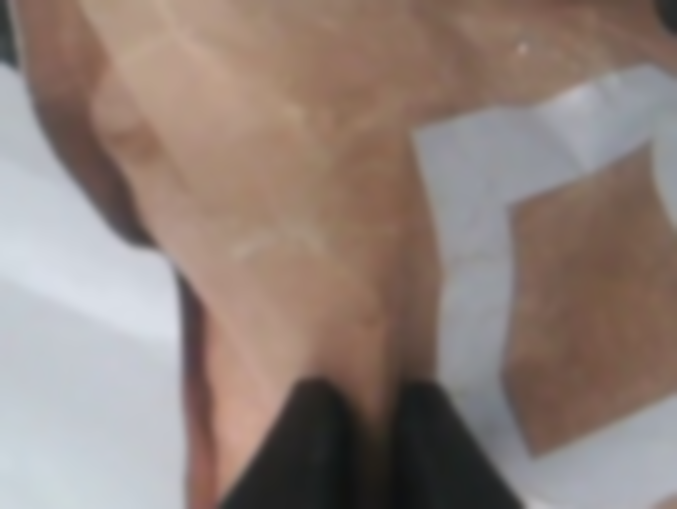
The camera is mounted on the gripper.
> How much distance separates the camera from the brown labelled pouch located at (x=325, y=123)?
121 mm from the camera.
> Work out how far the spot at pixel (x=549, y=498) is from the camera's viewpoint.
137 mm or so.
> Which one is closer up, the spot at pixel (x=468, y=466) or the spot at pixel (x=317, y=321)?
The spot at pixel (x=468, y=466).
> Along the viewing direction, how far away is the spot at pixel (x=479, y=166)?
132 mm, roughly.
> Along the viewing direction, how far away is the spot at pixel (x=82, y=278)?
741 mm, roughly.
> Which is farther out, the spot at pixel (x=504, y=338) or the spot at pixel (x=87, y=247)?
The spot at pixel (x=87, y=247) is farther.
